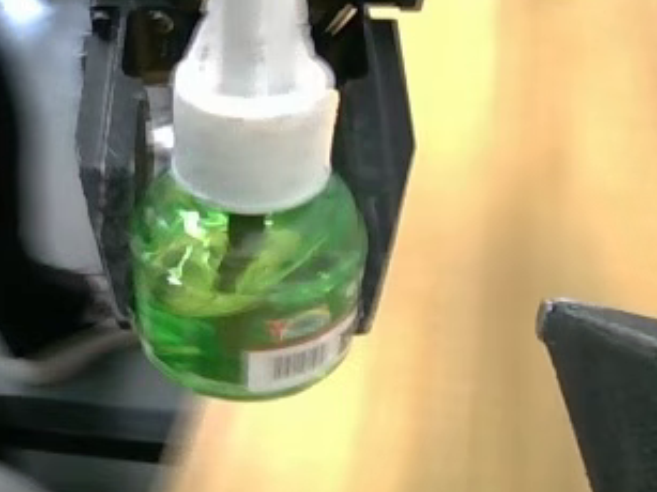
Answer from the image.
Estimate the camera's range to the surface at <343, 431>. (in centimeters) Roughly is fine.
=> 29 cm
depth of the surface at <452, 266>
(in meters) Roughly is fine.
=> 0.36 m
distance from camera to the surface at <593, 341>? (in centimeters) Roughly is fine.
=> 10 cm
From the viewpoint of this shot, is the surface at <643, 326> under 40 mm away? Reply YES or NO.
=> NO
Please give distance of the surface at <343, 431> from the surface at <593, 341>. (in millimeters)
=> 206 mm
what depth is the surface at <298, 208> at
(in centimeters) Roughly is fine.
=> 13 cm
